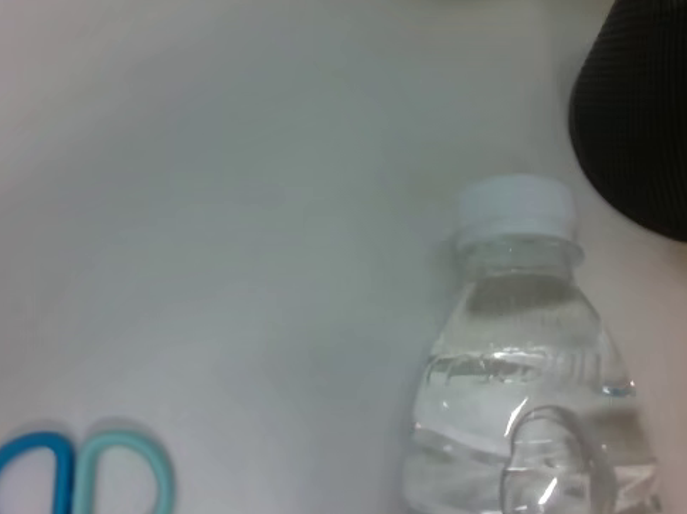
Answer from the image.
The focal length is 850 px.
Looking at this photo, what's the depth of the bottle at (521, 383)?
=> 0.214 m.
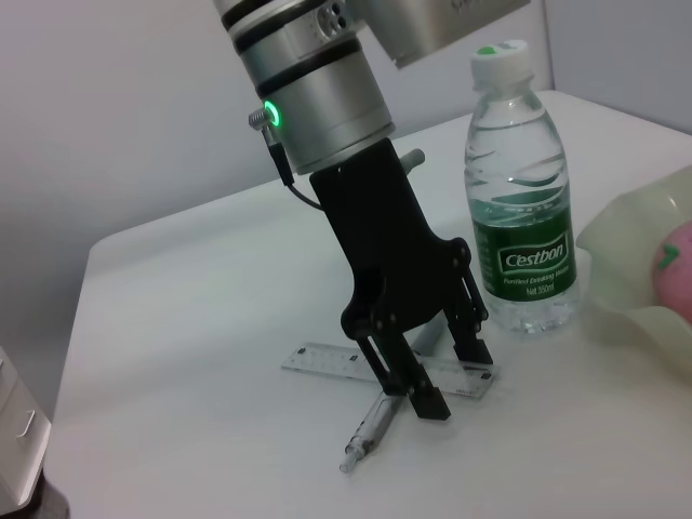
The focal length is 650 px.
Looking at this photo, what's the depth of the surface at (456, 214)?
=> 0.605 m.
